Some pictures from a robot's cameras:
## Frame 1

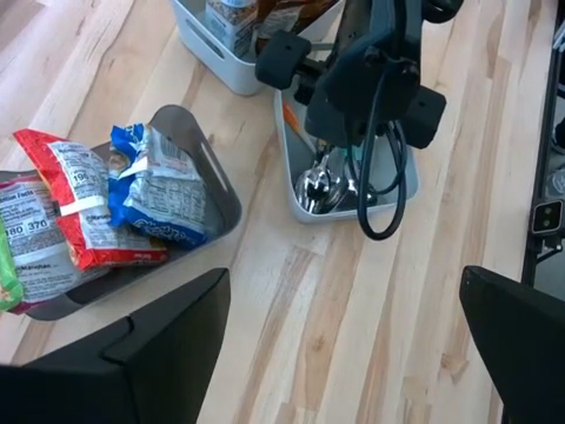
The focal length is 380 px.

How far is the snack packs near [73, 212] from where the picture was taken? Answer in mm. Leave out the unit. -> 300
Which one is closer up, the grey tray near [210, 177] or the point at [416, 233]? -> grey tray near [210, 177]
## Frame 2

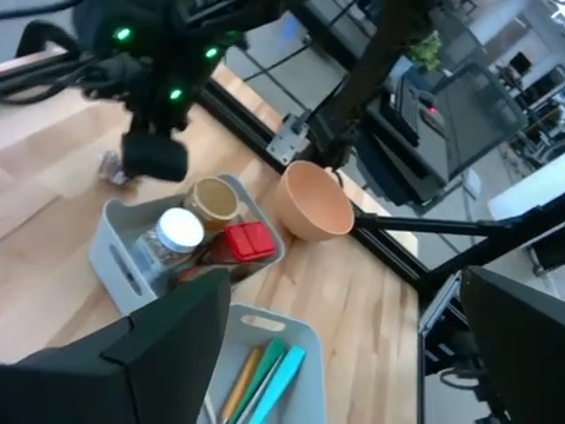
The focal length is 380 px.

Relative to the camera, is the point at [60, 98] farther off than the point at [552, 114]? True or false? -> False.
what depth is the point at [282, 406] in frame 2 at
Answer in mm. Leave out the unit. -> 432
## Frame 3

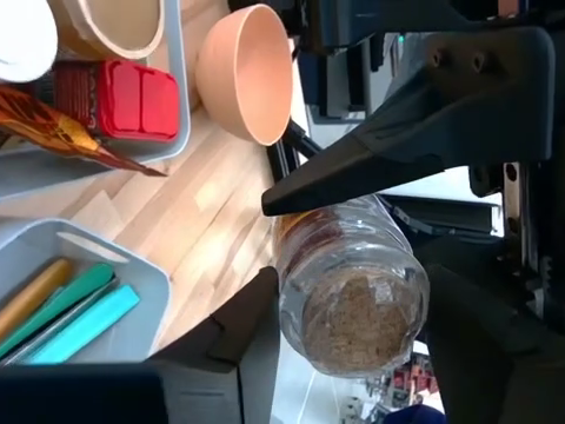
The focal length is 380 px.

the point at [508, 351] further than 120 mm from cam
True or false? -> False.
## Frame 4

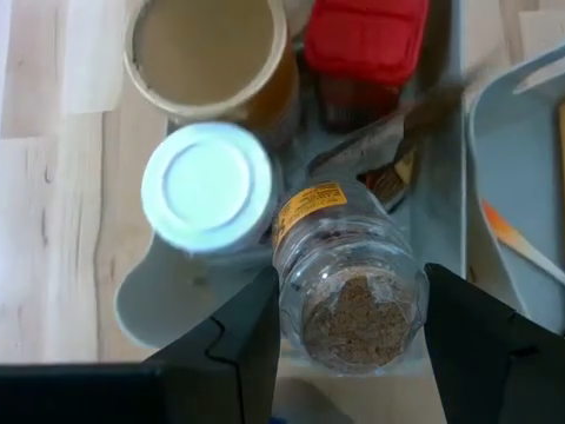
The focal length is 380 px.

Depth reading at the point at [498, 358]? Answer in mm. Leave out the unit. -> 61
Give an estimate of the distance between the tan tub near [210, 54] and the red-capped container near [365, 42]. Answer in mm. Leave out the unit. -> 63
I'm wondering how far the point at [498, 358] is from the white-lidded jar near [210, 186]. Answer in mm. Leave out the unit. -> 104
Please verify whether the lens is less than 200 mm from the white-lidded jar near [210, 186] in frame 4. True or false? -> True.
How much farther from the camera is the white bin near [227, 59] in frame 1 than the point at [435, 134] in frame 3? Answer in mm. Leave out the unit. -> 323
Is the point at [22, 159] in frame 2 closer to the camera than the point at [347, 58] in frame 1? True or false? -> False.
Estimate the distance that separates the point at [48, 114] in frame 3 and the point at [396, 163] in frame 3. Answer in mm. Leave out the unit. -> 202
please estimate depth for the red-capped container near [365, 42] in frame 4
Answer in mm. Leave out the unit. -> 154
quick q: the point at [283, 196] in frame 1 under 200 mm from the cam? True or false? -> False.
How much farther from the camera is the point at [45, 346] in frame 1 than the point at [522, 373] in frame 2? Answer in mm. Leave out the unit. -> 310
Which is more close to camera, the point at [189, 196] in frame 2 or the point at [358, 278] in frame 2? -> point at [189, 196] in frame 2
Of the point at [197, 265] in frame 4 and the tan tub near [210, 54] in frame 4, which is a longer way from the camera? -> point at [197, 265] in frame 4
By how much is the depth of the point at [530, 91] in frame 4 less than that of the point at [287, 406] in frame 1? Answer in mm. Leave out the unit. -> 228
